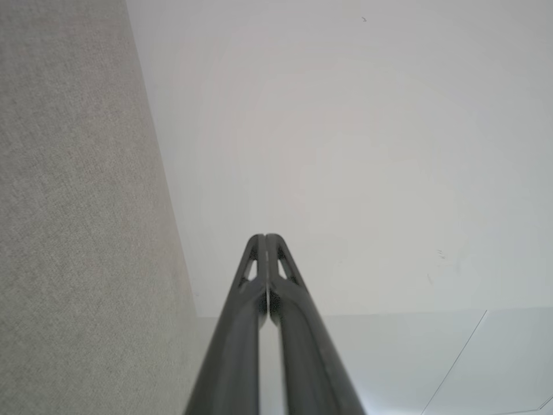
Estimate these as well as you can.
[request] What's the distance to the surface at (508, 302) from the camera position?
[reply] From where the picture was taken, the surface at (508, 302) is about 78.8 cm away.
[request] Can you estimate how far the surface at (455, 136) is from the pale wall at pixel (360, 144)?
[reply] Going straight from the pale wall at pixel (360, 144) to the surface at (455, 136) covers 17.8 cm.
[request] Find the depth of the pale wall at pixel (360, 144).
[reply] The distance between the lens and the pale wall at pixel (360, 144) is 57.6 cm.
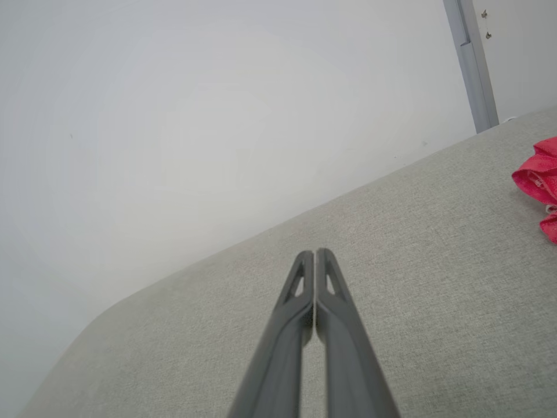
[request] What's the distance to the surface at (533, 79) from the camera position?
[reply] From where the picture was taken, the surface at (533, 79) is about 49.2 cm away.
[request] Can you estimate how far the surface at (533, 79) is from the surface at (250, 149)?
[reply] Going straight from the surface at (250, 149) to the surface at (533, 79) covers 57.0 cm.
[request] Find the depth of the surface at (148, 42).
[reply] The distance between the lens and the surface at (148, 42) is 50.5 cm.
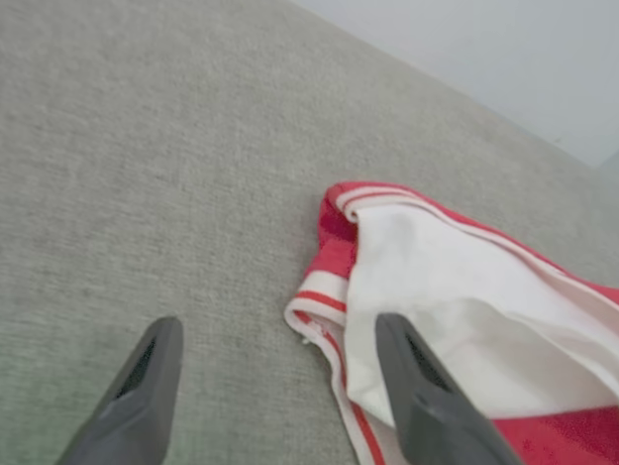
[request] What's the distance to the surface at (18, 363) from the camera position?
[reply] From where the picture was taken, the surface at (18, 363) is about 11.6 cm away.
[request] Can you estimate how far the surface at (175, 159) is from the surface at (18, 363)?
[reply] Going straight from the surface at (18, 363) to the surface at (175, 159) covers 9.2 cm.
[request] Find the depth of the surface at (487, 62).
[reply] The distance between the lens and the surface at (487, 62) is 63.5 cm.
